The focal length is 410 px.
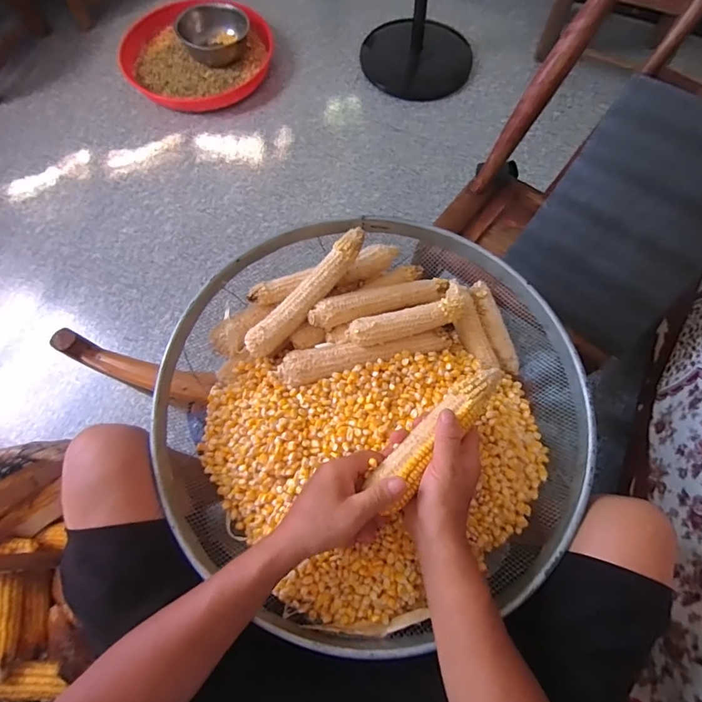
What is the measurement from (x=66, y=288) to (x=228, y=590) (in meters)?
0.996

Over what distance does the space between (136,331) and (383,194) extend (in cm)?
75.6

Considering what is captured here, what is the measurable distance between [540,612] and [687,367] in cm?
50.8

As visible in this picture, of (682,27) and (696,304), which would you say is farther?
(696,304)

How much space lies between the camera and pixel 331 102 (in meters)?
1.292

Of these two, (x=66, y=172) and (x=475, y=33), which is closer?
(x=66, y=172)

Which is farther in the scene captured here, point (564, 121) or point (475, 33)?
point (475, 33)

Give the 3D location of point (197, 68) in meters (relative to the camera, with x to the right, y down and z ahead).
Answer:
(-0.485, -0.892, 1.301)

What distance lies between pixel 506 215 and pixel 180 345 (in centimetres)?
62.2

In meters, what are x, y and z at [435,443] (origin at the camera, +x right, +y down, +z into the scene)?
(0.085, 0.094, 0.418)

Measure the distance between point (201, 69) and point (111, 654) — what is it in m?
1.514

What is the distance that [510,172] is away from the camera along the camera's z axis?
0.798 meters

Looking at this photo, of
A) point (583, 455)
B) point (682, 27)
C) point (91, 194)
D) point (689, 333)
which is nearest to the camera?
point (583, 455)

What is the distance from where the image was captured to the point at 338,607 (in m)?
0.429

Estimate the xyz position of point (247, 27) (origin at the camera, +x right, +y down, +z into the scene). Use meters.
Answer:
(-0.333, -1.041, 1.325)

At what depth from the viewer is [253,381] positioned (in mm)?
535

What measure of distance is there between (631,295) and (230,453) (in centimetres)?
63.8

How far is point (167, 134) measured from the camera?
126.0 cm

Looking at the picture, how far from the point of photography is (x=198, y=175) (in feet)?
3.888

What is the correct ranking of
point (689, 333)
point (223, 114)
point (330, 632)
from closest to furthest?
point (330, 632) → point (689, 333) → point (223, 114)

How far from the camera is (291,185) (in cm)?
118.0

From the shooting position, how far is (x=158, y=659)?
341mm

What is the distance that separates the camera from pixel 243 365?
0.536 metres
